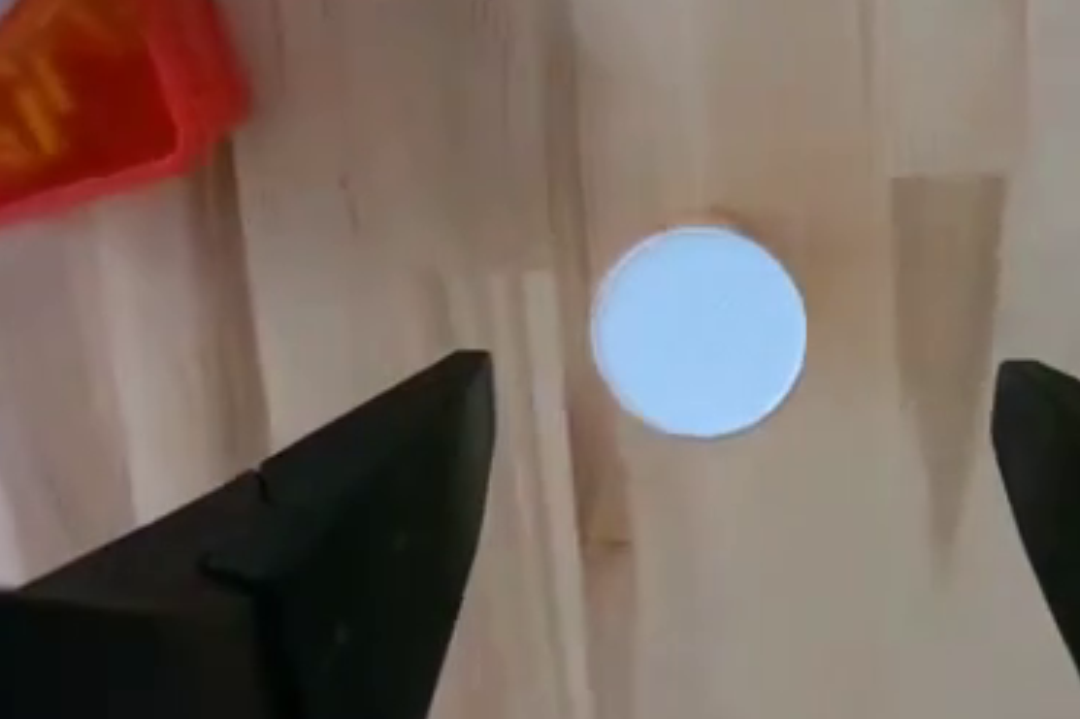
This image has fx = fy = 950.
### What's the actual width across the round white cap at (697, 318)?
45 millimeters

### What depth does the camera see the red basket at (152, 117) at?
215 millimeters

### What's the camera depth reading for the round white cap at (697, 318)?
197 millimeters

